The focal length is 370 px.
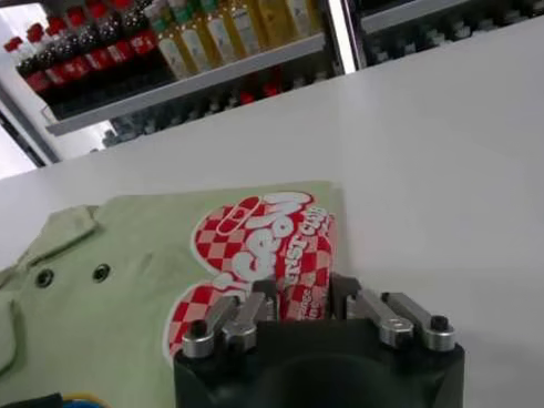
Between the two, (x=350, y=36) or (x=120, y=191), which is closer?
(x=120, y=191)

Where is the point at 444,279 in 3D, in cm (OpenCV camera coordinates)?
(10.3, 4.5, 21.1)

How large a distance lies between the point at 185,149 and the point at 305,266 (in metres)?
0.30

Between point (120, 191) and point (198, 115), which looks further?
point (198, 115)

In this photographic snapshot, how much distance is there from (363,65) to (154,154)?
0.62 meters

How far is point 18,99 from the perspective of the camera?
6.242ft

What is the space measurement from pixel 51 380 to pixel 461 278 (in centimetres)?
26.8

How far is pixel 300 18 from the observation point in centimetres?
93.7

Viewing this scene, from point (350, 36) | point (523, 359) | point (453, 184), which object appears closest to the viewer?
point (523, 359)

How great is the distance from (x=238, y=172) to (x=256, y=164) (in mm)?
20

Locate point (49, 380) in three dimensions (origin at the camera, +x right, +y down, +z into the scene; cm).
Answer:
(-14.6, 11.6, 24.9)

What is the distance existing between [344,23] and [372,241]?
0.72 meters

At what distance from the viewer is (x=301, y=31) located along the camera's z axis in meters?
0.95

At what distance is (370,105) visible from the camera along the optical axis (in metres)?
0.40

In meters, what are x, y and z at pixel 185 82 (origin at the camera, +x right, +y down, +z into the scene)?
(-0.240, -0.338, 1.048)

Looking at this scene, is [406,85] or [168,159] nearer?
[406,85]

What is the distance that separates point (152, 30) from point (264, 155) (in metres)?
0.81

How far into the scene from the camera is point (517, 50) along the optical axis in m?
0.38

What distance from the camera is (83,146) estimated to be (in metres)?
2.06

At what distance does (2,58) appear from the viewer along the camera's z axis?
1791mm

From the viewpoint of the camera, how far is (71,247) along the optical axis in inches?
14.16

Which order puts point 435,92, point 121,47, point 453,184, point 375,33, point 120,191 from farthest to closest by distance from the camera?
point 375,33, point 121,47, point 120,191, point 435,92, point 453,184

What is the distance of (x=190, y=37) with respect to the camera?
1.00m
